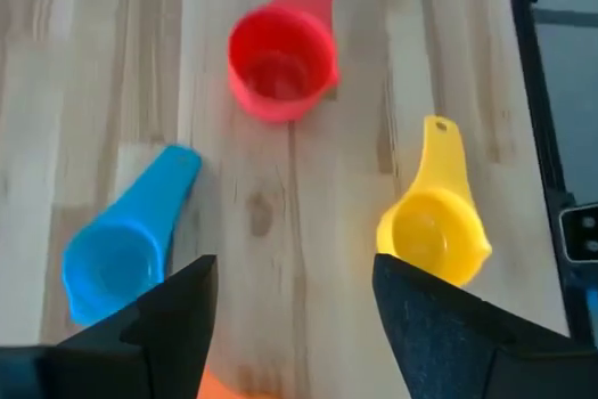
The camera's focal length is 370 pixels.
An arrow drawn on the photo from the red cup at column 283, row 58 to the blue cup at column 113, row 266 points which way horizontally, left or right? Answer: left
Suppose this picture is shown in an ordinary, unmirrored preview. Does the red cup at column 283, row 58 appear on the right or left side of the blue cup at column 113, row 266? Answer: right
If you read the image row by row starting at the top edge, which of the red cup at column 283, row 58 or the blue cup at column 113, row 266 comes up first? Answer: the red cup
